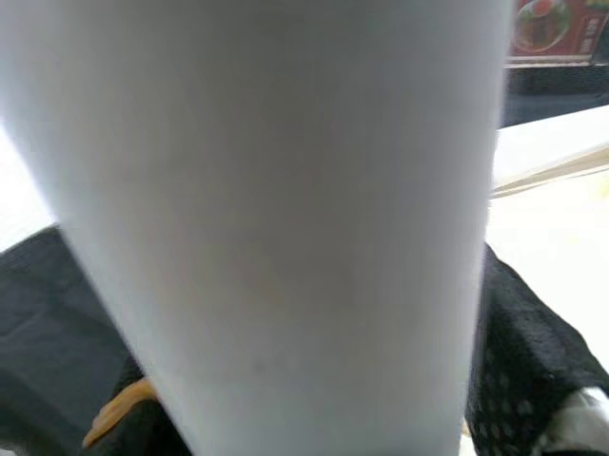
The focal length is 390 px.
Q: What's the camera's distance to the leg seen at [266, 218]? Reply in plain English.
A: The leg seen at [266, 218] appears at a camera distance of 5.0 centimetres.
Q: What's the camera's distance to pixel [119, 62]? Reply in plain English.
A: Pixel [119, 62] appears at a camera distance of 4.5 centimetres.
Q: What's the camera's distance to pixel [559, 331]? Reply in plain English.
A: Pixel [559, 331] appears at a camera distance of 6.2 centimetres.
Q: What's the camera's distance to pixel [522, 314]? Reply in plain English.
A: Pixel [522, 314] appears at a camera distance of 6.3 centimetres.
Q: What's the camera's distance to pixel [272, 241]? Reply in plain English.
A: Pixel [272, 241] appears at a camera distance of 5.1 centimetres.
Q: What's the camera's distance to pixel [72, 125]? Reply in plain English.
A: Pixel [72, 125] appears at a camera distance of 5.1 centimetres.
